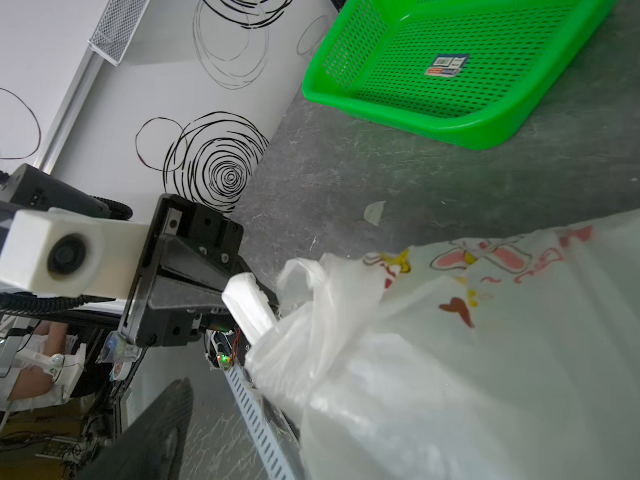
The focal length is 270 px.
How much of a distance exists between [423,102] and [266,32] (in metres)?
0.485

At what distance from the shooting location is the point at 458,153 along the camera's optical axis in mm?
375

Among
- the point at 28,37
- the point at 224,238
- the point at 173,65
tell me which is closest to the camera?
the point at 224,238

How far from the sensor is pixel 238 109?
694 mm

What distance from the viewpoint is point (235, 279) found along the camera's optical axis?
15.0 centimetres

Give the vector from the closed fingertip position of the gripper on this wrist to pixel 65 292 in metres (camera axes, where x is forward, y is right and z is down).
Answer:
(0.021, -0.112, -0.026)

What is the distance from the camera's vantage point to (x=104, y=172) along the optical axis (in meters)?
0.558

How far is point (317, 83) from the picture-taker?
48.1 centimetres

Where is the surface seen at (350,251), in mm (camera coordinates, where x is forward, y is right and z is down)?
(426, 44, 16)

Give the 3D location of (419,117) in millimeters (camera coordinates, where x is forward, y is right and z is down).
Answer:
(308, 106, -125)

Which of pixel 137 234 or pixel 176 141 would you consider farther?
pixel 176 141

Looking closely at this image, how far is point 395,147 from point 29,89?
675 millimetres

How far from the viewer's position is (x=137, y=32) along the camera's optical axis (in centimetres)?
51.4

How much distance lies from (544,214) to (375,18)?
16.18 inches

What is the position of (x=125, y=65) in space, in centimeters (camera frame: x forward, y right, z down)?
(51.9, -41.2, -34.6)

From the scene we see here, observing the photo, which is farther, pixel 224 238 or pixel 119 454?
pixel 224 238

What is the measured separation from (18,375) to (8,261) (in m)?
1.456

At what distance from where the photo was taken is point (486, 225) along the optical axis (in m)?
0.326

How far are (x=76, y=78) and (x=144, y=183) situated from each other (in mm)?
224

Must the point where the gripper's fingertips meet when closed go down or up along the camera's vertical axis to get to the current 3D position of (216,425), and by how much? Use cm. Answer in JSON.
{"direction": "down", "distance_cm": 26.5}

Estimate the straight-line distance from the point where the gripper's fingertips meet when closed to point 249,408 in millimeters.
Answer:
418

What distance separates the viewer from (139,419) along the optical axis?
69 millimetres

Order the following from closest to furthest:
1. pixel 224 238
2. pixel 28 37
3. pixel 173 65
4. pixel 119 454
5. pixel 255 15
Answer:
pixel 119 454, pixel 224 238, pixel 28 37, pixel 173 65, pixel 255 15

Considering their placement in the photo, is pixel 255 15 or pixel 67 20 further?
pixel 255 15

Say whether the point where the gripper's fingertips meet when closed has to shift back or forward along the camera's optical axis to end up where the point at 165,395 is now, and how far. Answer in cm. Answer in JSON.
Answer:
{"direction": "back", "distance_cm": 1.8}

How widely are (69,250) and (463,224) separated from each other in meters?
0.365

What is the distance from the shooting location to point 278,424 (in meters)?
0.396
